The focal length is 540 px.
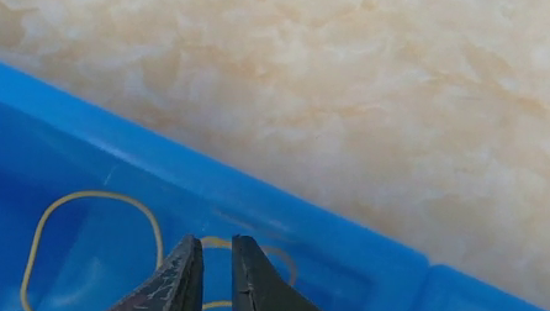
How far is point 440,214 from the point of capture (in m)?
0.256

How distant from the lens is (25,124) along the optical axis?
166 mm

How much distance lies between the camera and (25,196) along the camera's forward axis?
201 mm

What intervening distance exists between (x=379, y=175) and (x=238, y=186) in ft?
0.423

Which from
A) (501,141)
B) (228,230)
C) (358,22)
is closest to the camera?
(228,230)

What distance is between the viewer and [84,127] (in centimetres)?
15.5

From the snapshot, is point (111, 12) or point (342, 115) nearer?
point (342, 115)

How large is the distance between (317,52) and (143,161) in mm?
153

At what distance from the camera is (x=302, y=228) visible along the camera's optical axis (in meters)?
0.144

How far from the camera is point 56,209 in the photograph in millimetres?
222

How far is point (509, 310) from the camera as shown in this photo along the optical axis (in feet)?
0.448

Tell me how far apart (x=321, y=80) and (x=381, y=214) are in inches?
2.90

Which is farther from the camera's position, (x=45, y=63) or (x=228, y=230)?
(x=45, y=63)

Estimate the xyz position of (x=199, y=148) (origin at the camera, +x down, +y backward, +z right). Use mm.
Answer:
(-3, -270, -39)

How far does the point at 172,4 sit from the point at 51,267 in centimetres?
15.3

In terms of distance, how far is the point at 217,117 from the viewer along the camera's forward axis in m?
0.274

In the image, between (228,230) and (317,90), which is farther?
(317,90)

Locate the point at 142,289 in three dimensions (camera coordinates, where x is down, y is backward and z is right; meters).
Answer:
(0.026, -0.100, -0.026)

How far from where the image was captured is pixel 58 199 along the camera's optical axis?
0.216 metres

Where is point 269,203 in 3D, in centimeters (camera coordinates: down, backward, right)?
(1.3, -14.6, -0.2)

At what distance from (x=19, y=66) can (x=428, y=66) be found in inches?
8.65

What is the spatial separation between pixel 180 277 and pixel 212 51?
19.6 centimetres

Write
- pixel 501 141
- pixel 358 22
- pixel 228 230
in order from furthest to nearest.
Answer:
pixel 358 22, pixel 501 141, pixel 228 230
